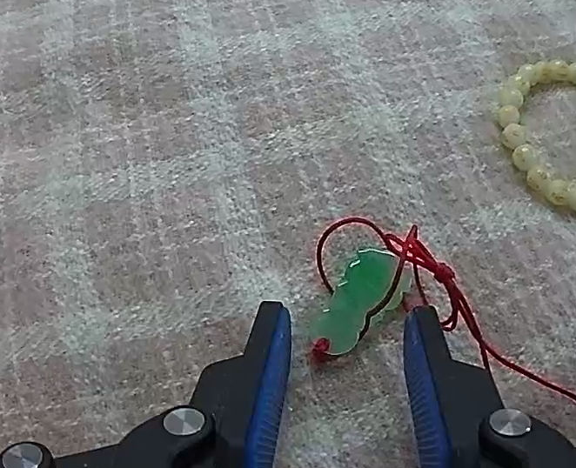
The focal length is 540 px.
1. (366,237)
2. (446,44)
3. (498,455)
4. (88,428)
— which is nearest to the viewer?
(498,455)

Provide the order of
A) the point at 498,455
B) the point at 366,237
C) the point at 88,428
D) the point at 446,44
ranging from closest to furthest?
the point at 498,455 < the point at 88,428 < the point at 366,237 < the point at 446,44

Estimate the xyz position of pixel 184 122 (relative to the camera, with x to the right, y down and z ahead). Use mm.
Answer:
(-31, -32, 154)

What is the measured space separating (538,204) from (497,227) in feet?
0.055

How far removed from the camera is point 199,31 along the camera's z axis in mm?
166

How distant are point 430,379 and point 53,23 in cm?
16.5

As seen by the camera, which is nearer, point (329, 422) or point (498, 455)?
point (498, 455)

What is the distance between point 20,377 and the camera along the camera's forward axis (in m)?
0.125

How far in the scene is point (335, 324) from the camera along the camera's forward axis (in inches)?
5.21

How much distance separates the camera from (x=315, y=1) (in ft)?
0.568

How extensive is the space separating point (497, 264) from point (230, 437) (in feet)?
0.305

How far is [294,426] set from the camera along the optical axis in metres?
0.124

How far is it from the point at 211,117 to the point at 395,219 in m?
0.061

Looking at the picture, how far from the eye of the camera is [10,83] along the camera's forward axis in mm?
157

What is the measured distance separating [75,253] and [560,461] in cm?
12.3

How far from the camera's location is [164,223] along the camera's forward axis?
14.2 centimetres

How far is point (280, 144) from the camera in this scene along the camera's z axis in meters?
0.152

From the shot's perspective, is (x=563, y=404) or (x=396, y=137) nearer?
(x=563, y=404)

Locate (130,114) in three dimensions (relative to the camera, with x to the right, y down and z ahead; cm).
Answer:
(-4.8, -3.5, 15.4)

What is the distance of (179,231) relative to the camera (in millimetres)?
141

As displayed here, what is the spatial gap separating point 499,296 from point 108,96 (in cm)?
12.9

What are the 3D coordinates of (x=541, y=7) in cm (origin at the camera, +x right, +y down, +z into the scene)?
(9.7, -8.7, 17.8)
